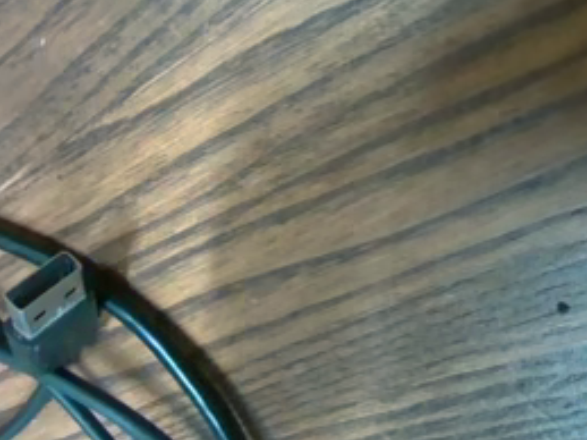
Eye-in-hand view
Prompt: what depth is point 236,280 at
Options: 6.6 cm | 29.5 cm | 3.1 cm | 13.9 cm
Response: 13.9 cm

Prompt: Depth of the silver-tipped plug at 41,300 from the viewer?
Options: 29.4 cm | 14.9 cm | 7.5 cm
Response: 14.9 cm

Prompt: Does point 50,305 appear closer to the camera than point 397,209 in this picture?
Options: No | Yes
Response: No

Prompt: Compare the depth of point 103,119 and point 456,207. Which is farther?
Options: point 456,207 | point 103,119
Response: point 103,119

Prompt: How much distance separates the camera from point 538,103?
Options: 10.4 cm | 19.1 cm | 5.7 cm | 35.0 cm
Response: 10.4 cm

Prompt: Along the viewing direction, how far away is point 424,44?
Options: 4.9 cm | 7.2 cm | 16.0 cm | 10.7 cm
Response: 10.7 cm

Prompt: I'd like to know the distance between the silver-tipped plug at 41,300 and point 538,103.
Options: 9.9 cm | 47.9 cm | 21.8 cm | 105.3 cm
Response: 9.9 cm

